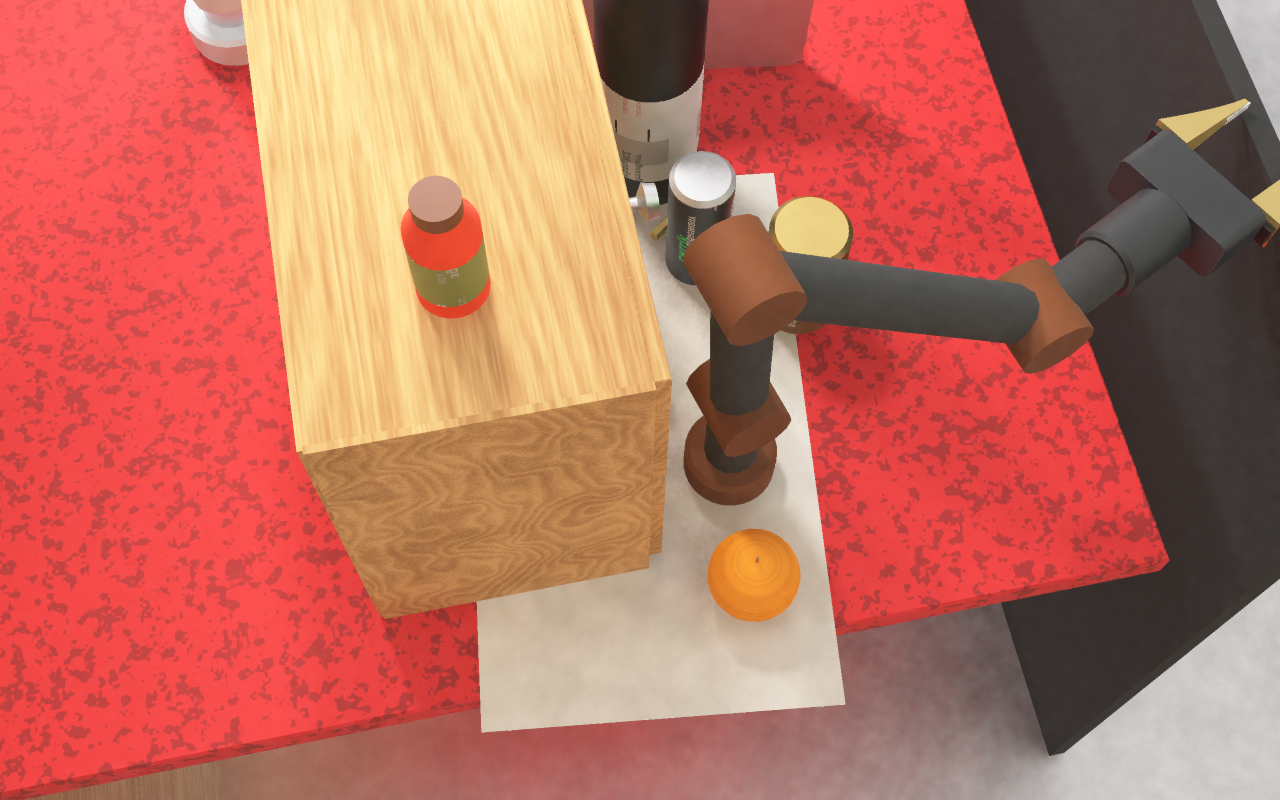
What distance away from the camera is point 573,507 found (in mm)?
1067

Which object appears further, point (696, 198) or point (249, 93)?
point (249, 93)

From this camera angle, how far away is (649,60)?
1170 mm

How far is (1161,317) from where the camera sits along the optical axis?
55.74 inches

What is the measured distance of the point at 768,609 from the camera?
1161 millimetres

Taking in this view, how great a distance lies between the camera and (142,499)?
48.97 inches

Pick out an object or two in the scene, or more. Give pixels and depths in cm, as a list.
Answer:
- can (696,204): 120.8 cm

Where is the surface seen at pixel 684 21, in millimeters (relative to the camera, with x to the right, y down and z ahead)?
(33, -281, 1148)

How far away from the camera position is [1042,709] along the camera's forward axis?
6.466 ft

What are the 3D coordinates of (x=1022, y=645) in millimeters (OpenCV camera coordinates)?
(496, 318, 2004)

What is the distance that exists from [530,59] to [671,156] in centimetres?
29.7

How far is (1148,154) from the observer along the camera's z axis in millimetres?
1147

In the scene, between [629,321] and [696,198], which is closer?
[629,321]

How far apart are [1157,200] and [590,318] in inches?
17.91

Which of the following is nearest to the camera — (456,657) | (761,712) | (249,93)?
(456,657)

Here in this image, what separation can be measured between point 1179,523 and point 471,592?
0.694m

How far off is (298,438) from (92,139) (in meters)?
0.618

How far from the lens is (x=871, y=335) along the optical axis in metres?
1.310
